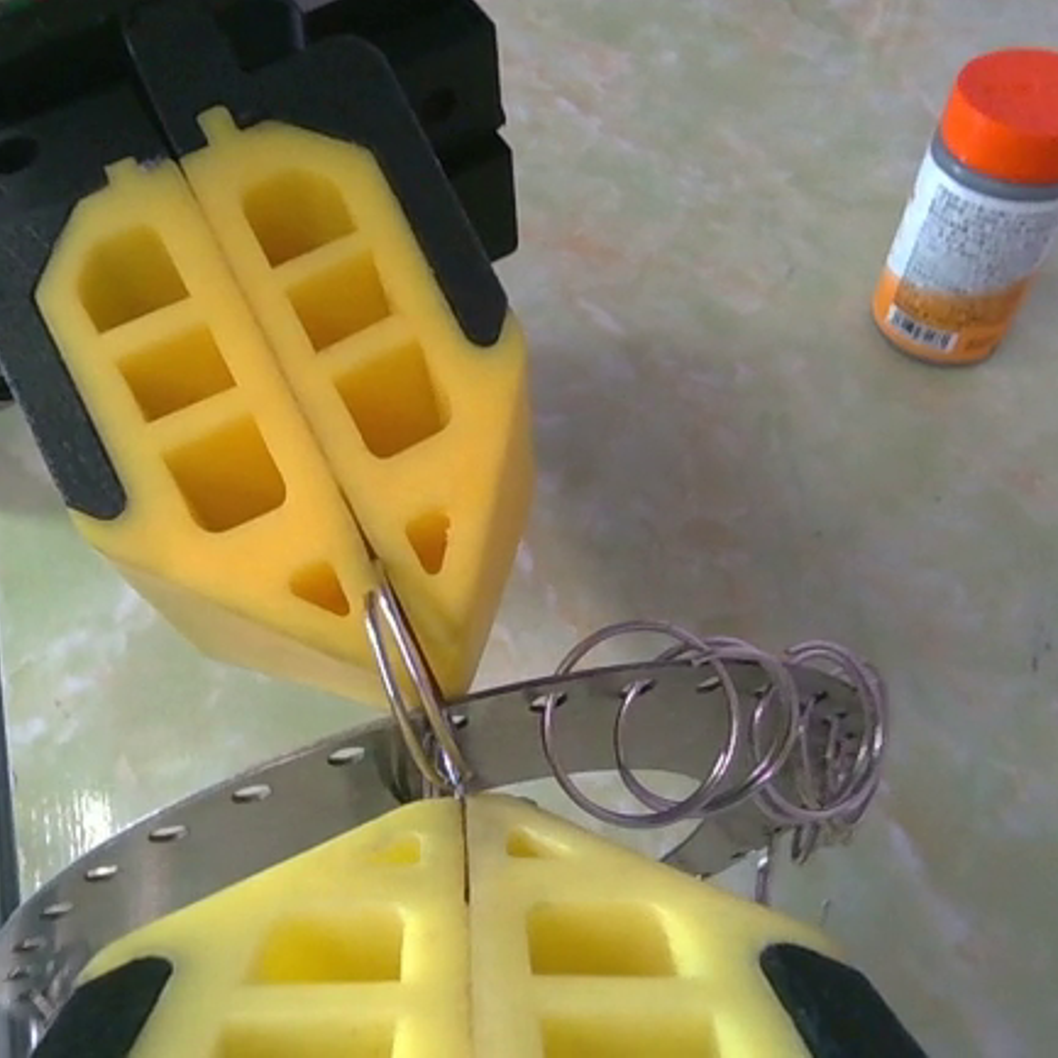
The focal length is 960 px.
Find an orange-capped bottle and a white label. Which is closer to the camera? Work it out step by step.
Orange-capped bottle: pixel (1029, 123), depth ≈ 30.1 cm
White label: pixel (963, 240), depth ≈ 33.4 cm
Depths: 30.1 < 33.4
Closer to the camera: orange-capped bottle
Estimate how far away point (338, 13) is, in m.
0.135
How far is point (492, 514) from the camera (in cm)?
10.1
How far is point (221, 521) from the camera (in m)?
0.104
